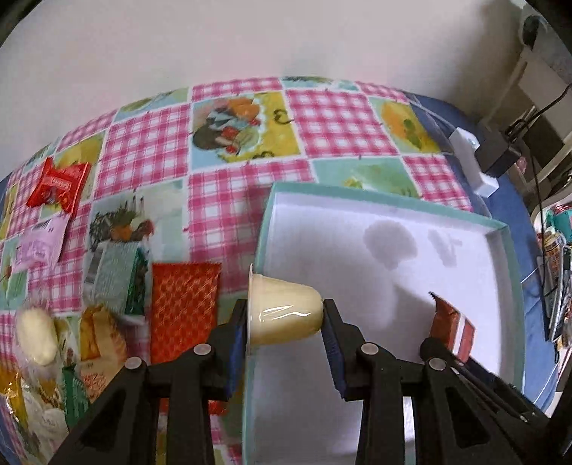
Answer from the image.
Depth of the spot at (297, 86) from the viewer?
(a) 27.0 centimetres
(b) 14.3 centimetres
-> a
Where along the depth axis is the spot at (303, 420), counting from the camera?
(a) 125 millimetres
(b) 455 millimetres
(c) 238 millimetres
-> a
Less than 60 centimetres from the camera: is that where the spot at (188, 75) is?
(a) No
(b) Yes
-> b
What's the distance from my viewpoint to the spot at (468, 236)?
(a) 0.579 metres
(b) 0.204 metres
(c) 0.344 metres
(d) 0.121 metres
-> b
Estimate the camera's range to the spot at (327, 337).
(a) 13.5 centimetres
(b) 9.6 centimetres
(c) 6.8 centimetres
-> b
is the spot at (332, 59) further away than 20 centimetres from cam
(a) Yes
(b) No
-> a
